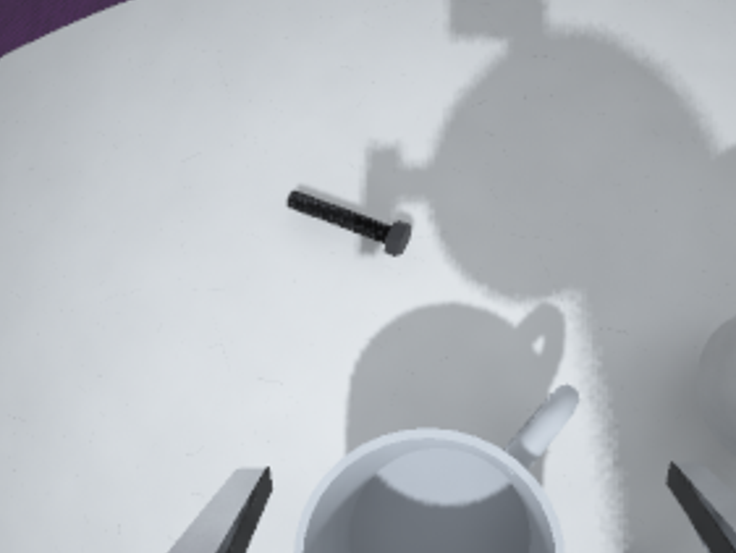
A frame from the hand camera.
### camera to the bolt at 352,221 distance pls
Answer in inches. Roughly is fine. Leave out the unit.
11

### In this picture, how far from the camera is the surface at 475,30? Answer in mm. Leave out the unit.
318

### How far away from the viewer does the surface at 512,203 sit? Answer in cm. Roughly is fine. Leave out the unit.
28

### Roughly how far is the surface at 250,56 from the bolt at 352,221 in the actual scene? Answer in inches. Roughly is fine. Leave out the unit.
6

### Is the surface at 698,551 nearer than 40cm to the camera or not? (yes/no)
yes

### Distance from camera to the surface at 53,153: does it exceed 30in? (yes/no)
no

